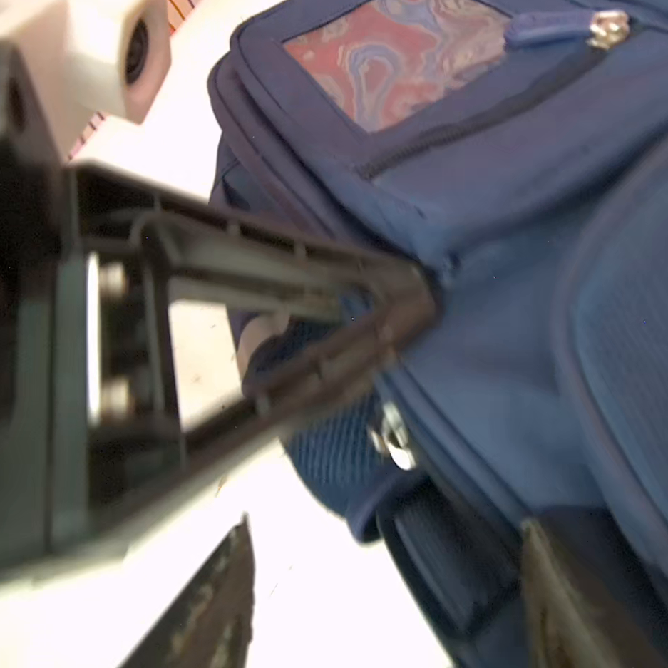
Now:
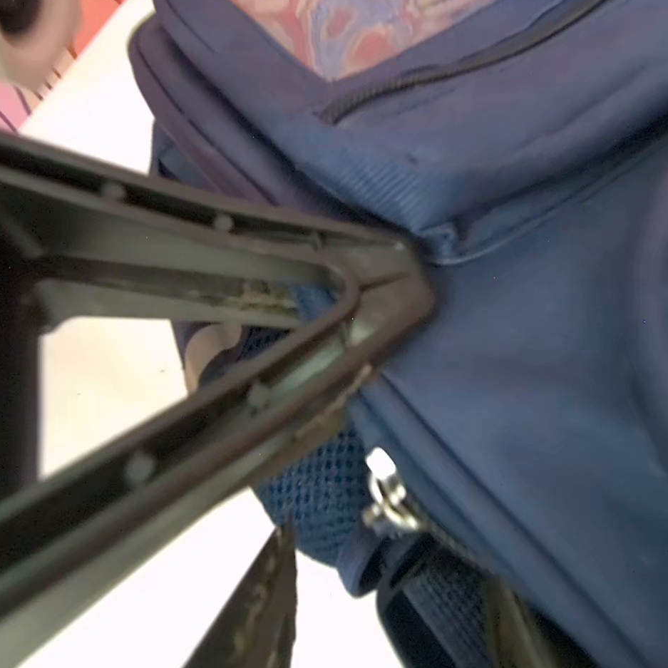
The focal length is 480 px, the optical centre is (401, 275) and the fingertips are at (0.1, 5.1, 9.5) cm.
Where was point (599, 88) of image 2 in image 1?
[559, 157]
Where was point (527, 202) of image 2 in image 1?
[506, 241]
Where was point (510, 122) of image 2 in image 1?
[495, 183]
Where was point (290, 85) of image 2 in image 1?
[339, 140]
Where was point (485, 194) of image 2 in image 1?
[473, 238]
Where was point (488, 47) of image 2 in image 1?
[492, 107]
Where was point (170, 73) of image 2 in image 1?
[246, 117]
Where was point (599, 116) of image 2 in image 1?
[555, 181]
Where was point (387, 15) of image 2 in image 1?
[418, 69]
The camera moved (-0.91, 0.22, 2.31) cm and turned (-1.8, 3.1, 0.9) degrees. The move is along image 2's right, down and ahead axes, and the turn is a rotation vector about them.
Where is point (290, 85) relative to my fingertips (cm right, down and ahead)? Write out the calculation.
Same point in image 1: (339, 140)
Lens distortion: small
Corrected for the turn = (339, 140) rotated by (1.8, -3.1, -0.9) degrees = (309, 124)
Parallax in y = 124 - 85 = 39 px
Pixels from centre = 124 - 275 = -151 px
Depth = (focal length * move down - pixels from centre * move ahead) / parallax = (480 * 0.22 - (-151) * 2.31) / 39 = (105.6 - (-348.81)) / 39 = 454.41 / 39 = 11.7 cm
Right of the camera ~ -2.7 cm
Down from the camera ~ -4.3 cm
From the fingertips = (right, down, depth) - fingertips = (-2.7, -4.3, 11.7) - (0.1, 5.1, 9.5) = (-2.8, -9.4, 2.2) cm
Would the fingertips close on that exact spot? no
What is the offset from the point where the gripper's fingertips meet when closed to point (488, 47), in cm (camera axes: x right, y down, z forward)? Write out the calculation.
Same point in image 1: (492, 107)
Lens distortion: small
Corrected for the turn = (492, 107) rotated by (1.8, -3.1, -0.9) degrees = (463, 90)
Parallax in y = 90 - 47 = 43 px
Pixels from centre = 90 - 275 = -185 px
Depth = (focal length * move down - pixels from centre * move ahead) / parallax = (480 * 0.22 - (-185) * 2.31) / 43 = (105.6 - (-427.35)) / 43 = 532.95 / 43 = 12.4 cm
Right of the camera ~ 2.3 cm
Down from the camera ~ -5.5 cm
From the fingertips = (right, down, depth) - fingertips = (2.3, -5.5, 12.4) - (0.1, 5.1, 9.5) = (2.2, -10.6, 2.9) cm
Would the fingertips close on that exact spot? no
